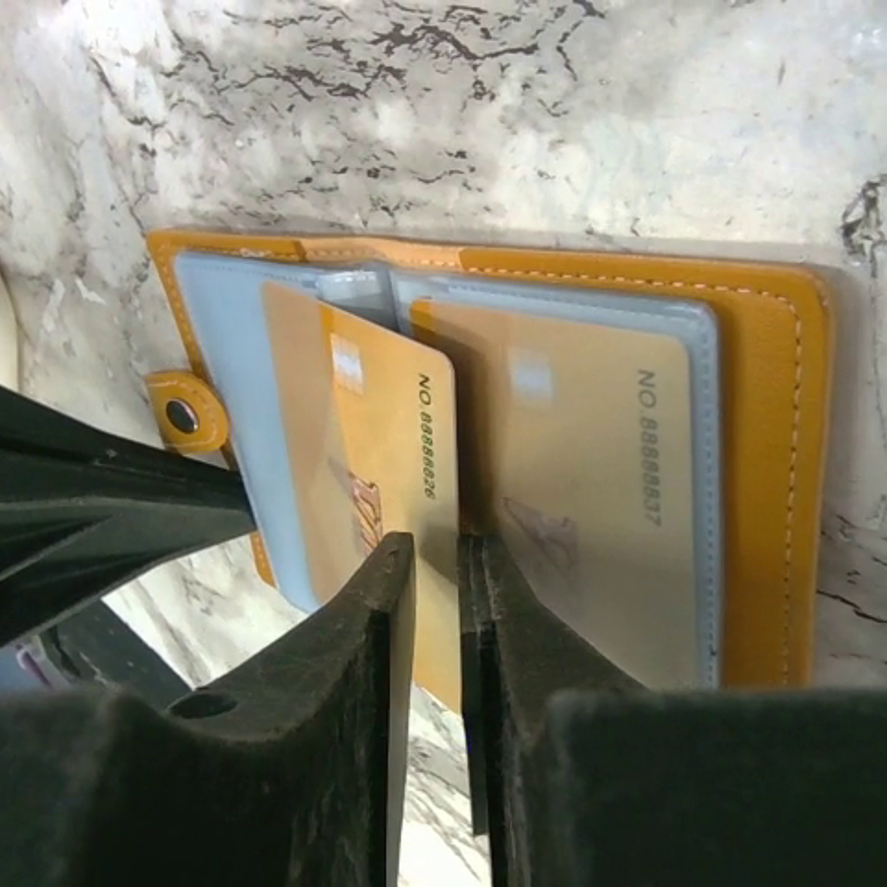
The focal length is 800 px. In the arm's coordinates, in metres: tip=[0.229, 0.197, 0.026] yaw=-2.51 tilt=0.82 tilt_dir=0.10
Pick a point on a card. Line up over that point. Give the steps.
Card: pixel (577, 442)
Spot straight below the gripper: (492, 515)
Gap right in the picture ~ 0.024 m
Gap up in the picture ~ 0.028 m
Picture right, in the arm's axes = (cos(yaw), sin(yaw)) = (cos(-2.51), sin(-2.51)) = (-0.807, -0.590)
Picture up, in the arm's axes = (-sin(yaw), cos(yaw)) = (0.590, -0.807)
Move = gap right * picture right + gap up * picture up = 0.024 * (-0.807, -0.590) + 0.028 * (0.590, -0.807) = (-0.003, -0.037) m
Target = tip + move = (0.229, 0.197) + (-0.003, -0.037) = (0.226, 0.160) m
Length of the move = sqrt((-0.003)**2 + (-0.037)**2) = 0.037 m
Lined up before moving (within 0.02 m)? 0.037 >= 0.02, so no
